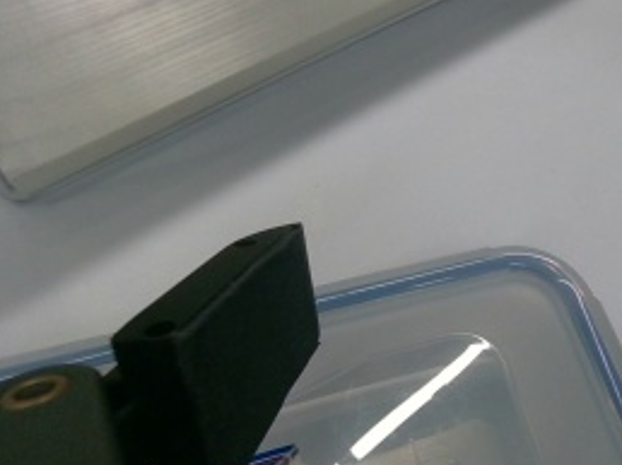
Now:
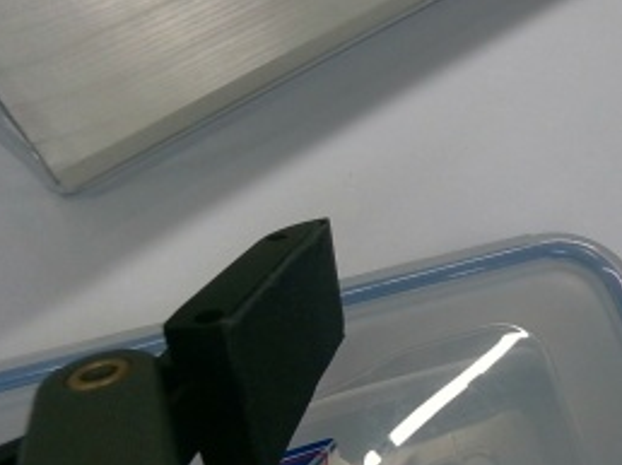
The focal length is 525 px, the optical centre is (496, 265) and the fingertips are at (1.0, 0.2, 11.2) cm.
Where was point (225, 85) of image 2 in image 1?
[190, 95]
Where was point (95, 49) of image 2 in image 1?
[54, 55]
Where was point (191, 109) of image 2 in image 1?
[154, 118]
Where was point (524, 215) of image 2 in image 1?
[485, 228]
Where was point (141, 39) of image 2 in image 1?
[103, 46]
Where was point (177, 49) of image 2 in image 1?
[141, 57]
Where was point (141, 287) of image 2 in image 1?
[98, 296]
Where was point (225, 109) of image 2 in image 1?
[190, 119]
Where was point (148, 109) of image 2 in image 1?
[109, 117]
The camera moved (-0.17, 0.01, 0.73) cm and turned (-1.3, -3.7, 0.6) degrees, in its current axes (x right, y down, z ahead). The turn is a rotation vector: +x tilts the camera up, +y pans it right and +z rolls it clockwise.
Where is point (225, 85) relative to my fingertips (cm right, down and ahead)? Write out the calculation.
Same point in image 1: (190, 95)
Lens distortion: small
With the camera's turn undone = (190, 95) rotated by (1.3, 3.7, -0.6) degrees = (230, 91)
Disparity in y = 91 - 85 = 6 px, too small to triangulate
Estimated depth ≈ 22.1 cm
Right of the camera ≈ -11.5 cm
Down from the camera ≈ -7.7 cm
From the fingertips = (right, down, depth) - fingertips = (-11.5, -7.7, 22.1) - (1.0, 0.2, 11.2) = (-12.5, -7.9, 10.9) cm
If I closed now, would that point be between the fingertips? no
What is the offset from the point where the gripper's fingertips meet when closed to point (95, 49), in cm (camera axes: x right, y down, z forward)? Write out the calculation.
Same point in image 1: (54, 55)
Lens distortion: small
With the camera's turn undone = (54, 55) rotated by (1.3, 3.7, -0.6) degrees = (103, 56)
Disparity in x = 103 - 95 = 8 px, too small to triangulate
Estimated depth ≈ 22.7 cm
Right of the camera ≈ -17.6 cm
Down from the camera ≈ -9.5 cm
From the fingertips = (right, down, depth) - fingertips = (-17.6, -9.5, 22.7) - (1.0, 0.2, 11.2) = (-18.6, -9.7, 11.5) cm
If I closed now, would that point be between the fingertips? no
